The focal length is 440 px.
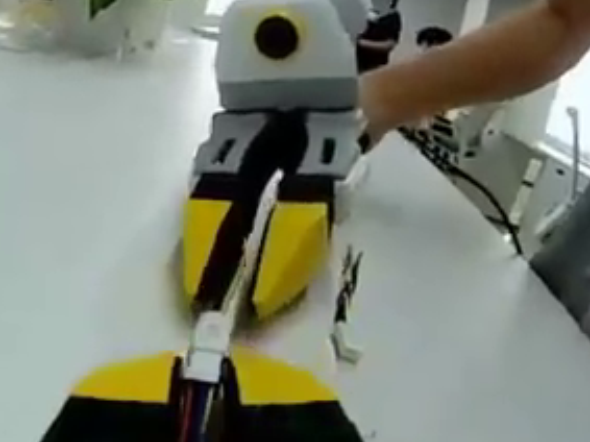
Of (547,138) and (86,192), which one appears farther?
(547,138)

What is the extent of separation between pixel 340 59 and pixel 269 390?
17.4 centimetres

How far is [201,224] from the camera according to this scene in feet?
0.547

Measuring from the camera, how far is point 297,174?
190 mm

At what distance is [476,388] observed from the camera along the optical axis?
6.63 inches

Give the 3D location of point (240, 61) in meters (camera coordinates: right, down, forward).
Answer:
(-0.027, -0.083, 0.219)

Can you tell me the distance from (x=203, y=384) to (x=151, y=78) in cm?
51.7

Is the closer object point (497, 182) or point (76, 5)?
point (76, 5)

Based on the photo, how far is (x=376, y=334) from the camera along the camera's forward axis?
0.187 metres

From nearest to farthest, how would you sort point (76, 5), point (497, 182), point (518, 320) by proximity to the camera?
1. point (518, 320)
2. point (76, 5)
3. point (497, 182)

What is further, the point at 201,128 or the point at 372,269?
the point at 201,128

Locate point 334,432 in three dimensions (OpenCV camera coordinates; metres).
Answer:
(0.009, 0.039, 0.075)

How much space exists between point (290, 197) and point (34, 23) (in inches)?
22.25

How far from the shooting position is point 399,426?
139 mm

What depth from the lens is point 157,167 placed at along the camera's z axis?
0.275m

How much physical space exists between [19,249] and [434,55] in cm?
32.2

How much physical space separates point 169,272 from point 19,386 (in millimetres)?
87

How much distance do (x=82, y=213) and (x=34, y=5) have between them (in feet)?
1.653

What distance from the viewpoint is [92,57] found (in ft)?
1.893

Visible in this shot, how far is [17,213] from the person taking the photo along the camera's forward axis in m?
0.169

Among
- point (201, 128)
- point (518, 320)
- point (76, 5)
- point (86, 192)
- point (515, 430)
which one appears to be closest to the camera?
point (515, 430)

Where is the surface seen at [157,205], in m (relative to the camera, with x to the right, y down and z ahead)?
(-0.074, -0.008, 0.228)

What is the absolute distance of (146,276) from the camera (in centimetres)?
16.9
